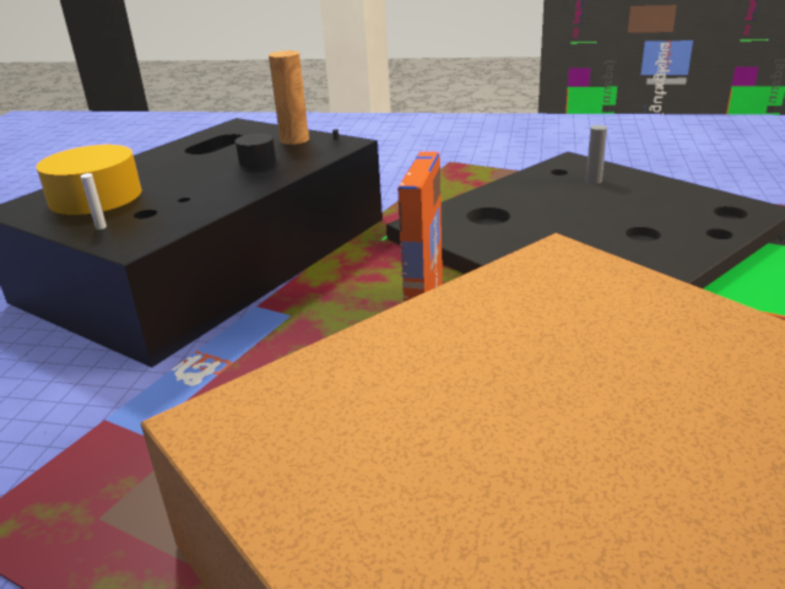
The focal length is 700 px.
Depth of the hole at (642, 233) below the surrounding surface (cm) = 0.6
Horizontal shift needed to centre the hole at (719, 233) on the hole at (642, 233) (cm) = 4.4
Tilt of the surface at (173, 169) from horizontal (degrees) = 0
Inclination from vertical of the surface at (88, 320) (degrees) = 0
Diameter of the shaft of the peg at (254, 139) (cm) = 2.3
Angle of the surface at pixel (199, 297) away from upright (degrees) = 0
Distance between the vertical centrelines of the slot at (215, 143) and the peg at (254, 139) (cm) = 5.4
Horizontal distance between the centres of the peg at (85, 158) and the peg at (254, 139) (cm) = 9.6
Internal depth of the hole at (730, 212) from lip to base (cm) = 0.6
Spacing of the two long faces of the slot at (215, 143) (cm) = 2.4
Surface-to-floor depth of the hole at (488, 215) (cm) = 0.9
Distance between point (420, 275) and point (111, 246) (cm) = 14.9
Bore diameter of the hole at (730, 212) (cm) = 2.0
